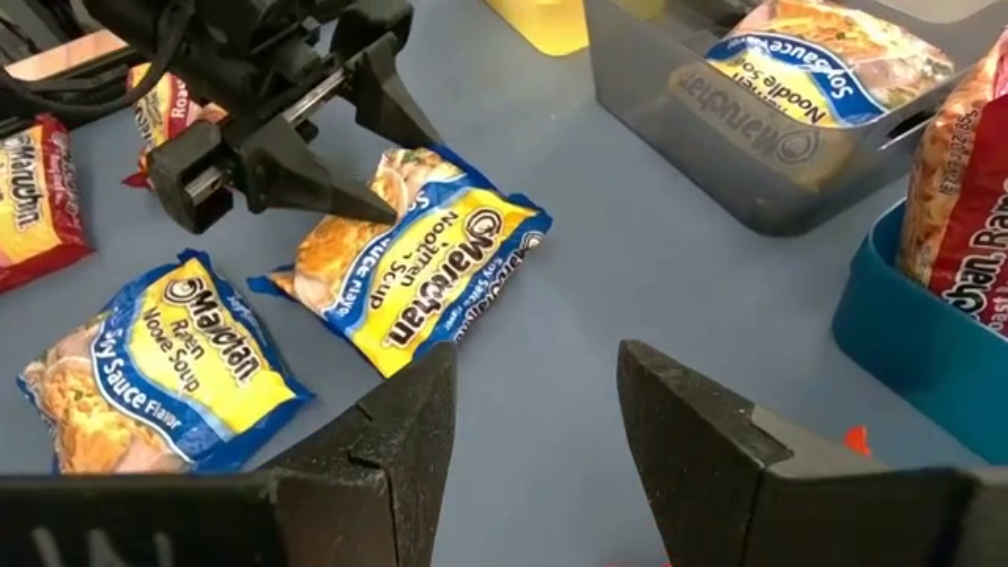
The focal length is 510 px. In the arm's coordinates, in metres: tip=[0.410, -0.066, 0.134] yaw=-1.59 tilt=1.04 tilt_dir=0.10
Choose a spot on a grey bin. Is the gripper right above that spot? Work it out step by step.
Grey bin: at (789, 142)
Spot straight below the gripper: (586, 517)
Offset right in the picture: about 0.107 m
Offset up in the picture: about 0.135 m
Picture right, in the arm's axes = (cos(yaw), sin(yaw)) = (cos(-1.59), sin(-1.59)) = (-0.019, -1.000)
Picture up, in the arm's axes = (-sin(yaw), cos(yaw)) = (1.000, -0.019)
Move = offset right * picture right + offset up * picture up = 0.107 * (-0.019, -1.000) + 0.135 * (1.000, -0.019) = (0.133, -0.110) m
New position = tip + move = (0.410, -0.066) + (0.133, -0.110) = (0.543, -0.176) m
Length of the move = sqrt(0.133^2 + (-0.110)^2) = 0.173 m
Lined up (within 0.02 m)? 0.173 >= 0.02, so no
